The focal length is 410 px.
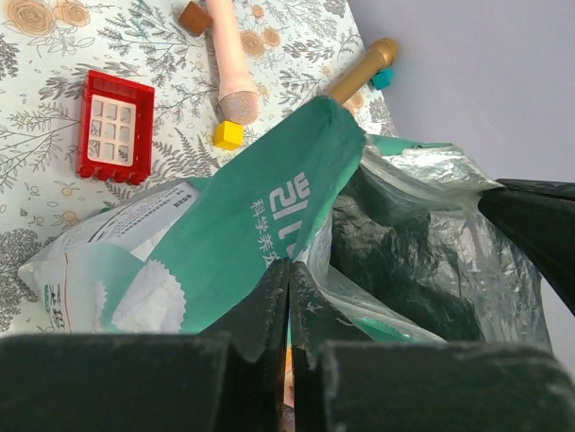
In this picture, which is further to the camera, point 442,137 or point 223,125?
point 442,137

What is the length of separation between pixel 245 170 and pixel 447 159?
0.080 metres

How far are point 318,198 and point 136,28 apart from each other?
42.4 cm

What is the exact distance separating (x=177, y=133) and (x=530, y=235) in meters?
0.397

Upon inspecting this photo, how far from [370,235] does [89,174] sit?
30.6 cm

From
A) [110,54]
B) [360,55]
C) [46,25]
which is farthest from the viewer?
[360,55]

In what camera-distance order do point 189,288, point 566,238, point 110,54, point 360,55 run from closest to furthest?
1. point 566,238
2. point 189,288
3. point 110,54
4. point 360,55

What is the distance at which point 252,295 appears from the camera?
10.7 centimetres

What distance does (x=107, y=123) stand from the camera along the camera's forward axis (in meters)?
0.423

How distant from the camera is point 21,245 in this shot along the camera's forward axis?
36.1cm

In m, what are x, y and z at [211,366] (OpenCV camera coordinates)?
(-0.006, 0.013, 0.034)

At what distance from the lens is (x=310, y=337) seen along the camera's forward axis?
79mm

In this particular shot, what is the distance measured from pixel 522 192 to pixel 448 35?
0.589 meters

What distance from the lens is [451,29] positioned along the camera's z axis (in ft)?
2.091

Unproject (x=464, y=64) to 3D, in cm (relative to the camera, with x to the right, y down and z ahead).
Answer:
(28.3, -24.2, 64.3)

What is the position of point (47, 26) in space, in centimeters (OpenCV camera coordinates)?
(-23.9, -18.9, 40.5)

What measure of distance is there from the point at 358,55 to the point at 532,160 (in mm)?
330

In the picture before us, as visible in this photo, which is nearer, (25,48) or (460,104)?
(25,48)

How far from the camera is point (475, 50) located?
624 mm

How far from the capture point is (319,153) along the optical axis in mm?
146

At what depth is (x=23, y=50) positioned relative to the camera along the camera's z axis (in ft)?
1.275

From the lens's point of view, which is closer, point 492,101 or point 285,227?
point 285,227

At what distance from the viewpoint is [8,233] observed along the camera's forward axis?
357mm
